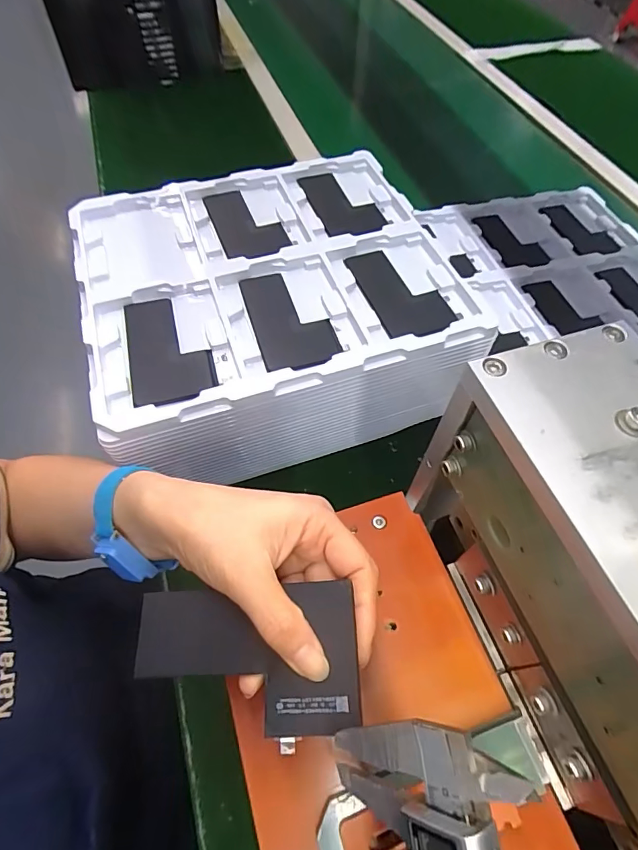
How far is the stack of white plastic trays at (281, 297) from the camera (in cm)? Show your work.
Endpoints: (89, 396), (497, 327)
Real size ≈ 40.5 cm
Apparent size = √((497 - 89)² + (396 - 327)²) = 414 px
Focal length ≈ 450 px
Distance from the camera = focal length · real size / apparent size = 450 · 40.5 / 414 = 44.0 cm
